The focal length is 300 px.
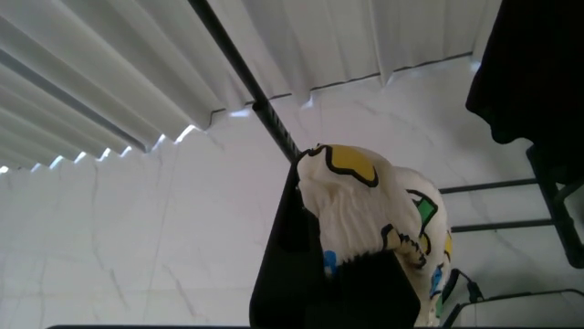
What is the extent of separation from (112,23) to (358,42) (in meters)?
0.949

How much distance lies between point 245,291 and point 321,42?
104.4cm

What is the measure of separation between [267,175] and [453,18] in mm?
971

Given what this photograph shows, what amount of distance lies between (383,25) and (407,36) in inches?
5.44

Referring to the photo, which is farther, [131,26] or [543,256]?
[131,26]

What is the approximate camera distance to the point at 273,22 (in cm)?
111.5

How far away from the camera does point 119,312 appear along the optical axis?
129.5cm

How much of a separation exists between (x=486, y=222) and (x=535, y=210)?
0.150m

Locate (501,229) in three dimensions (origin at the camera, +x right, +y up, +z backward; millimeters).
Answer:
(698, -210, -976)

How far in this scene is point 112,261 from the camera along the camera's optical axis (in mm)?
1417

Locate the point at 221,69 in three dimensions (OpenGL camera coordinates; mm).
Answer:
(-317, 441, -1354)

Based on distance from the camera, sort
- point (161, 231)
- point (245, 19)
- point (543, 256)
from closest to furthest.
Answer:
point (543, 256)
point (245, 19)
point (161, 231)

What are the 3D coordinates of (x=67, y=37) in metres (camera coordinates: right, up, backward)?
(-0.842, 0.484, -1.104)

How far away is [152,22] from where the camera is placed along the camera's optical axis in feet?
3.681

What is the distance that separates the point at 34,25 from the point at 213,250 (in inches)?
42.03

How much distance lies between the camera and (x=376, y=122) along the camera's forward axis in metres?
1.294

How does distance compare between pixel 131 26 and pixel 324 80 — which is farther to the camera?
pixel 324 80

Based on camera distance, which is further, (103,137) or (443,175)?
(103,137)

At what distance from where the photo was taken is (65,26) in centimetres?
107.2

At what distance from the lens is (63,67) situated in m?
1.209

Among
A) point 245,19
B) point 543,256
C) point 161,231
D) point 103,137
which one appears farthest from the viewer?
point 103,137

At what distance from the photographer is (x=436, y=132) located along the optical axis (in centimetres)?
119.0

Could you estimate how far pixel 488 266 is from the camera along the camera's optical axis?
94.5cm
